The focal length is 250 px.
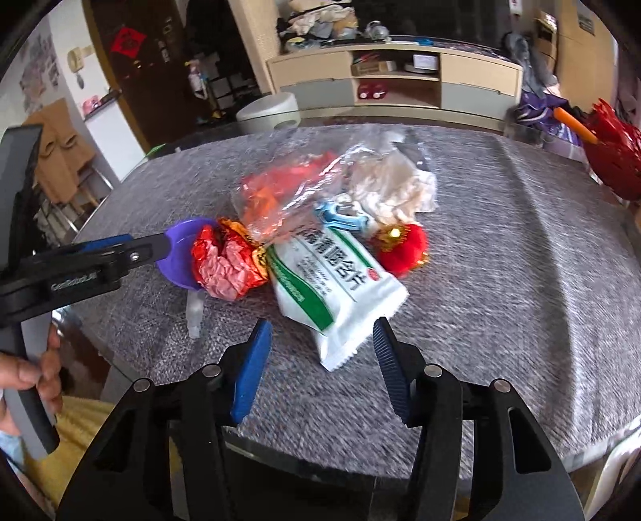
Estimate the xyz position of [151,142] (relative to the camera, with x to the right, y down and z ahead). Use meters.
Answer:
(-1.362, -0.979, 1.465)

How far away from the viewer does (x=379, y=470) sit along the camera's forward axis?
9.6 cm

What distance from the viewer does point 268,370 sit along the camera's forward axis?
0.476 feet

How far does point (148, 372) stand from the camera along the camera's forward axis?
6.00 inches

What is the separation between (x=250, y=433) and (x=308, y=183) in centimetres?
19.3

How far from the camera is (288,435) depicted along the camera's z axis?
0.383ft

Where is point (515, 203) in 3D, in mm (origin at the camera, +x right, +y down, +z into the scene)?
(197, -60, 187)

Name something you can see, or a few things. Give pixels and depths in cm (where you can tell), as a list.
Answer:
- small red lantern [405, 245]: 14.8 cm
- small clear tube [194, 313]

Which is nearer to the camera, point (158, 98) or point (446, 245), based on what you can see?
point (446, 245)

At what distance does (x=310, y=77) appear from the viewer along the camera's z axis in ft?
3.798

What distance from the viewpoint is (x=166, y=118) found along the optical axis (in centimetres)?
157.0

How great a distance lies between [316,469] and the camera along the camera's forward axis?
103 millimetres

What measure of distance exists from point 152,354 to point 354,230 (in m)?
0.194

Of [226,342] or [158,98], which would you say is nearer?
[226,342]

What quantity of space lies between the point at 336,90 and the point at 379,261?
1.455 m

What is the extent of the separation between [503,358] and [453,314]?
1.87 inches

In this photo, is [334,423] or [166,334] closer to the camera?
[334,423]

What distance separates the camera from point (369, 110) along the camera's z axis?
124.7 cm
